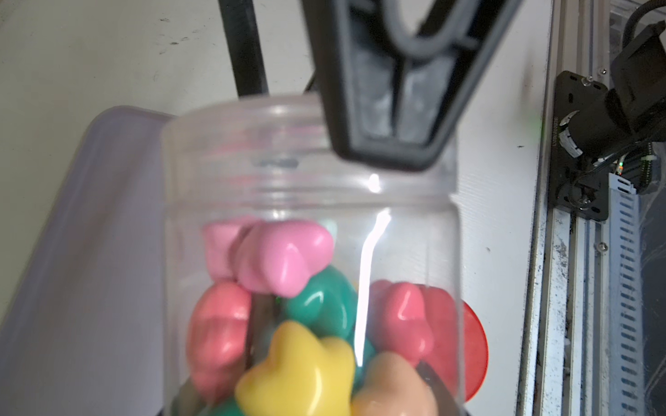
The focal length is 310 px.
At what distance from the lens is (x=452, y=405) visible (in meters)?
0.068

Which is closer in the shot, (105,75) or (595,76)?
(105,75)

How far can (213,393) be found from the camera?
0.194 feet

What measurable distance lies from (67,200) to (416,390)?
1.229ft

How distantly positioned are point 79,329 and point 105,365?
40mm

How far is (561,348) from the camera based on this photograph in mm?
338

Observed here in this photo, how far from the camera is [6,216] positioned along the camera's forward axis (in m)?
0.288

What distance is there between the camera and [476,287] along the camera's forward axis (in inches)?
13.60

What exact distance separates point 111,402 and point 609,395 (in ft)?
1.579

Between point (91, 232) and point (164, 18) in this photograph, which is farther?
point (164, 18)

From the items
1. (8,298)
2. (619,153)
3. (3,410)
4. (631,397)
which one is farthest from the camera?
(619,153)

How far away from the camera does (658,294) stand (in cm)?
37.3

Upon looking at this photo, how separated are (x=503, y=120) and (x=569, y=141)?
0.260 feet

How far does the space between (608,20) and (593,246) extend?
36.2cm

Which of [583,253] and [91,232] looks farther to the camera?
[583,253]

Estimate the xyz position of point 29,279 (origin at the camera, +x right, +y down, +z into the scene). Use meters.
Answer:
(-0.286, 0.063, 0.273)

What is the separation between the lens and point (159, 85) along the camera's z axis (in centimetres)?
35.4

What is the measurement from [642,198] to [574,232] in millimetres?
112

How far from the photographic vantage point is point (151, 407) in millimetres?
263

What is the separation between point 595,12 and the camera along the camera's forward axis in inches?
19.80

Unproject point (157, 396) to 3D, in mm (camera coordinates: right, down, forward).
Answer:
(-157, 158, 266)

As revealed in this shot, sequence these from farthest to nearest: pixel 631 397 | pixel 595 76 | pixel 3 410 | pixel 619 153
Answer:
pixel 595 76 > pixel 619 153 > pixel 631 397 > pixel 3 410

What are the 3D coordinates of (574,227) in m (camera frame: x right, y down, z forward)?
(0.290, 0.022, 0.387)
